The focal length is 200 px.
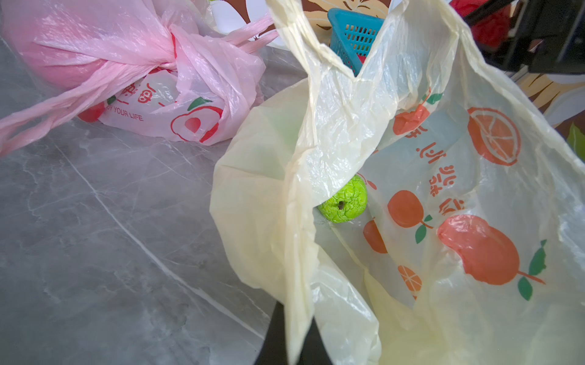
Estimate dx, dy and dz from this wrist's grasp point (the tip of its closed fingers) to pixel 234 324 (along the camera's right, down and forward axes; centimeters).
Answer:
(-5.5, 8.1, 10.5)

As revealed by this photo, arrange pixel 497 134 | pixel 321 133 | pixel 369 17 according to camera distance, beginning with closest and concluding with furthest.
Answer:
1. pixel 321 133
2. pixel 497 134
3. pixel 369 17

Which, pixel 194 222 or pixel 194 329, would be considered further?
pixel 194 222

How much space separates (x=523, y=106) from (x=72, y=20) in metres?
0.356

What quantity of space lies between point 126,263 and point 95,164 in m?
0.118

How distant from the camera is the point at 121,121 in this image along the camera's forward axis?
0.227 meters

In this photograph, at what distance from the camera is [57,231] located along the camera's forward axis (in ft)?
0.640

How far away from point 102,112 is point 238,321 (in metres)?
0.256

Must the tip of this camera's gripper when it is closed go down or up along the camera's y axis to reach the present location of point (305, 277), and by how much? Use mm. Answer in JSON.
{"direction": "up", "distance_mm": 18}

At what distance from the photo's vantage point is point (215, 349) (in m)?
0.187

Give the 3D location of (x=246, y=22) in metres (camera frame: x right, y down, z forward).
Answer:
(-0.094, -0.313, 0.434)

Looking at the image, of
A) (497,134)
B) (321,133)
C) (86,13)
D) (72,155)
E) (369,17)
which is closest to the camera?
(321,133)

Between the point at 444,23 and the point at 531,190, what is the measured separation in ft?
0.418

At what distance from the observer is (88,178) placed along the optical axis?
0.734ft

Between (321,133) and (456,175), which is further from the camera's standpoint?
(456,175)

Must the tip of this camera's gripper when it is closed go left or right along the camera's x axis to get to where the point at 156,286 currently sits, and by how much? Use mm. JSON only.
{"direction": "left", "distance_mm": 130}

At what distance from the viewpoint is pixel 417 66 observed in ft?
0.449

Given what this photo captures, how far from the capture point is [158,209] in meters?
0.229

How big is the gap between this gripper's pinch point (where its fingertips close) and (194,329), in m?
0.152

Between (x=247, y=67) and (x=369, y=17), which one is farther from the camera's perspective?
(x=369, y=17)

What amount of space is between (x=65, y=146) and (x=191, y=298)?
0.714ft

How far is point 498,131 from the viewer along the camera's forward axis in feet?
0.512

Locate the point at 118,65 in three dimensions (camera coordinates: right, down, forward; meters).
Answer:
(-0.170, -0.106, 0.201)

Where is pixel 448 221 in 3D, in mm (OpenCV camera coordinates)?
(145, 36, 189)

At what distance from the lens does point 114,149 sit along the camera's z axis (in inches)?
9.69

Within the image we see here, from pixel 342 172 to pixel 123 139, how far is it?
0.897 ft

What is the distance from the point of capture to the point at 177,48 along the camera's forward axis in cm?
20.5
